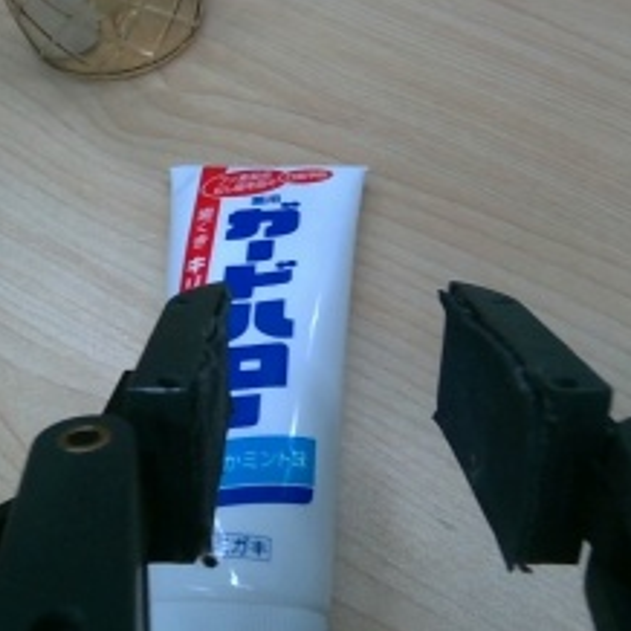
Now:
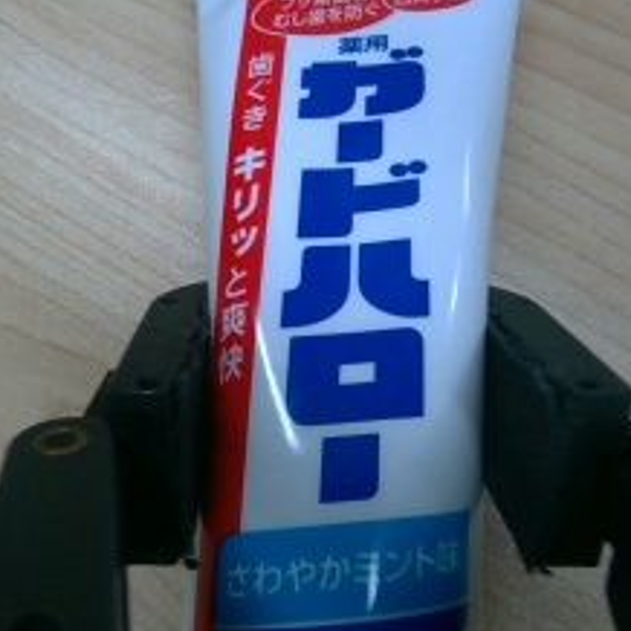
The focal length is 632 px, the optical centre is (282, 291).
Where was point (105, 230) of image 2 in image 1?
[107, 315]
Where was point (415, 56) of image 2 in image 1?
[295, 206]
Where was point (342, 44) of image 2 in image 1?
[253, 200]
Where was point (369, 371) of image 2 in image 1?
[256, 364]
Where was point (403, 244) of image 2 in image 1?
[280, 301]
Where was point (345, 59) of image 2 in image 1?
[254, 207]
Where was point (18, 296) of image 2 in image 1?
[47, 357]
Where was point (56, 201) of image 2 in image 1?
[76, 298]
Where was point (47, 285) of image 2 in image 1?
[67, 350]
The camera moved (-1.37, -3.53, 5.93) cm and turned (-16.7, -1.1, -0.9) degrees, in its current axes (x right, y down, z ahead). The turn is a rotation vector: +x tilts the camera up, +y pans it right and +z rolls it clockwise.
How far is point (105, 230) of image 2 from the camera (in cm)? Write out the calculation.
Match in image 1: (107, 315)
Lens distortion: small
With the camera's turn undone = (107, 315) rotated by (16.7, 1.1, 0.9) degrees = (116, 125)
Disparity in y = 125 − 230 = -105 px
Pixels from centre = 125 − 291 = -166 px
Depth = (focal length × move down − pixels from centre × move ahead) ÷ disparity = (632 × (-3.53) − (-166) × 5.93) ÷ (-105) = (-2230.96 − (-984.38)) ÷ (-105) = -1246.58 ÷ (-105) = 11.9 cm
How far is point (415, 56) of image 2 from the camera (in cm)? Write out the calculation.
Match in image 1: (295, 206)
Lens distortion: small
With the camera's turn undone = (295, 206) rotated by (16.7, 1.1, 0.9) degrees = (312, 5)
Disparity in x = 312 − 415 = -103 px
Pixels from centre = 312 − 282 = 30 px
Depth = (focal length × move right − pixels from centre × move ahead) ÷ disparity = (632 × (-1.37) − 30 × 5.93) ÷ (-103) = (-865.84 − 177.9) ÷ (-103) = -1043.74 ÷ (-103) = 10.1 cm
